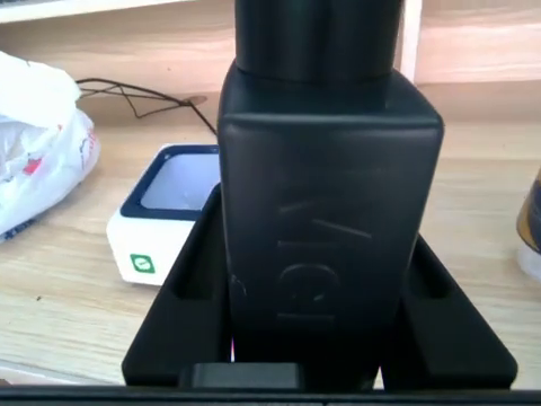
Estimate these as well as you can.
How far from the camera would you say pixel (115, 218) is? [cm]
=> 26.9 cm.
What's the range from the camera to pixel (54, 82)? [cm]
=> 43.7 cm.
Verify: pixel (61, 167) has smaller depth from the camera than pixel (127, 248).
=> No.
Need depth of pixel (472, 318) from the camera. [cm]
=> 7.4 cm.
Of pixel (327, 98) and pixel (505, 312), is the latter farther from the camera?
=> Yes.
